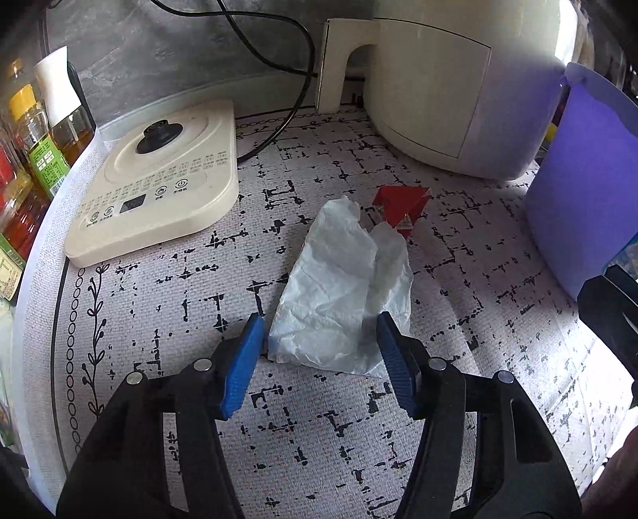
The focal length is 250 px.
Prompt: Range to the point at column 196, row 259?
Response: 5.9 in

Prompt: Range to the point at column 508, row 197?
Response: 7.8 in

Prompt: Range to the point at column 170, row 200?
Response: 5.6 in

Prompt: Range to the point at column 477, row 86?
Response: 4.9 in

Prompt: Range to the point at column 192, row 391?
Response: 2.4 in

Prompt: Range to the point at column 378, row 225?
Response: 5.5 in

